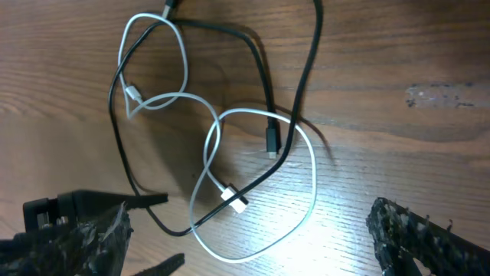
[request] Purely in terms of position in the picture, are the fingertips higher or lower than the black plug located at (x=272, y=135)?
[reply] In the picture, the fingertips appear lower than the black plug located at (x=272, y=135).
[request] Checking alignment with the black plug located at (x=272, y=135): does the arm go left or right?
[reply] Right, no doubt.
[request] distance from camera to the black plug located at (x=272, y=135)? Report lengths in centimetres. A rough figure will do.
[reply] Looks like 22 cm.
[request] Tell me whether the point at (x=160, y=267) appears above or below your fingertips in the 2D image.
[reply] In the 2D image, the point at (x=160, y=267) is below the fingertips.
